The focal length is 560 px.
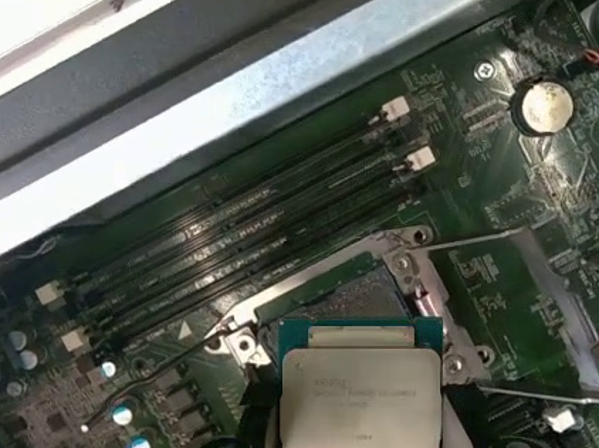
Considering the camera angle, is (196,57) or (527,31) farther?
(527,31)

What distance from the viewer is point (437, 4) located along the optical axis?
0.07 metres

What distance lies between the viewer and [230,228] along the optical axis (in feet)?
0.75

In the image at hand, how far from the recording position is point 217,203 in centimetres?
22.8

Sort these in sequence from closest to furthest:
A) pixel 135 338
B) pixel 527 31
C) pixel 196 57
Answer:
pixel 196 57
pixel 527 31
pixel 135 338

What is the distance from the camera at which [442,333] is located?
150 millimetres

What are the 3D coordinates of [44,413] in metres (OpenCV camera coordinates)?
(-0.107, 0.079, 0.245)

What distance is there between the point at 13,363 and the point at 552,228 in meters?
0.23

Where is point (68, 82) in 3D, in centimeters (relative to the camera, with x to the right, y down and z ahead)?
(-3.0, -1.9, 7.5)

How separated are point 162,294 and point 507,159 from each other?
15.0 centimetres

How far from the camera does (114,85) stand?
0.245 feet

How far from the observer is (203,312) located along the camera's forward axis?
9.25 inches

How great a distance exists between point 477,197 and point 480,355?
0.216ft

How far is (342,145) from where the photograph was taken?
0.22 meters

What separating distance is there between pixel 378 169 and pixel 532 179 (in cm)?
6.3

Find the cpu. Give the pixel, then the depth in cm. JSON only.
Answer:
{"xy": [361, 411], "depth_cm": 14.7}

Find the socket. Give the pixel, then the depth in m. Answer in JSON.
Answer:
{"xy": [352, 292], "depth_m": 0.228}

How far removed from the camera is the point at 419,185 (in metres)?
0.22

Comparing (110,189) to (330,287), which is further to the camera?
(330,287)
